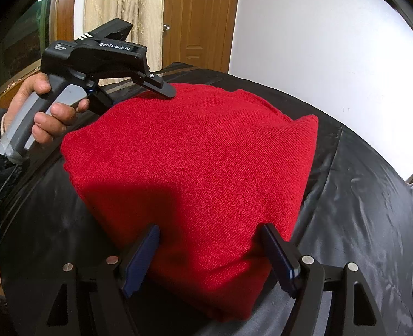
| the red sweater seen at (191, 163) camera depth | 10.7 centimetres |
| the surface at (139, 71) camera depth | 14.3 centimetres |
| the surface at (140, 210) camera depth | 10.3 centimetres |
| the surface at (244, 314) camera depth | 7.3 centimetres |
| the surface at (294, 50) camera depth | 101.0 centimetres |
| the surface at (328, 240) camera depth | 12.7 centimetres |
